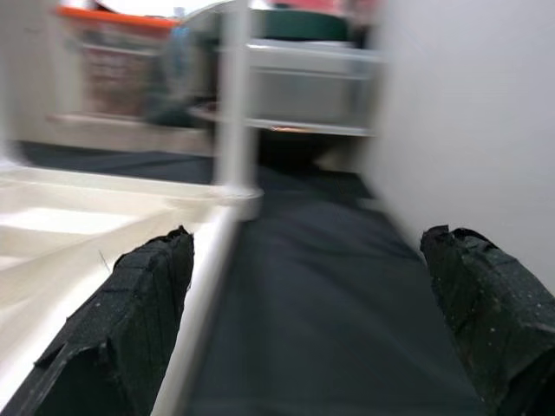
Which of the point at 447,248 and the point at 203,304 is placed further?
the point at 203,304

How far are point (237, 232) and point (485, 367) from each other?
15.33 inches

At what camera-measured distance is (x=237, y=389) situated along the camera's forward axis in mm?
239

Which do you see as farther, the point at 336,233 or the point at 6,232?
the point at 336,233

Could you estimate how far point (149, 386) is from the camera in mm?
74

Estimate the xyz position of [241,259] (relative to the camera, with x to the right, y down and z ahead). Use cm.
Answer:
(-4.1, 6.1, 39.3)

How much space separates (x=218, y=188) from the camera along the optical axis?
0.47m

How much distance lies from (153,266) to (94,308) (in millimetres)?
15

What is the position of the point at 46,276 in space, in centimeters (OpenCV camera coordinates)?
(-20.8, 6.3, 31.4)

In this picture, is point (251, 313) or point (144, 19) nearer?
point (251, 313)

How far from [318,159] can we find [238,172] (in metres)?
0.37

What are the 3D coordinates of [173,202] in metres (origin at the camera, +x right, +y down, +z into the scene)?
(-0.135, -0.004, 0.454)

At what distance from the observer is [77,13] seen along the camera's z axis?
3.165 ft

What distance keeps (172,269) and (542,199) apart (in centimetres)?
30.3

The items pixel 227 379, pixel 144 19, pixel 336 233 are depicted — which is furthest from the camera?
pixel 144 19

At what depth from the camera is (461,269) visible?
8.2cm

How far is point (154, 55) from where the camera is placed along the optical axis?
100.5 cm

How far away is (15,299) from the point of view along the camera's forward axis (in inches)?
11.20

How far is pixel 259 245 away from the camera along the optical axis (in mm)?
426

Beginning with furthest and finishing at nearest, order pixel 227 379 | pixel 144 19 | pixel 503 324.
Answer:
pixel 144 19 > pixel 227 379 > pixel 503 324

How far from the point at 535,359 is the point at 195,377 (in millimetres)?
230

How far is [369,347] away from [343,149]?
591 mm

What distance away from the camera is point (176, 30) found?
0.97 meters
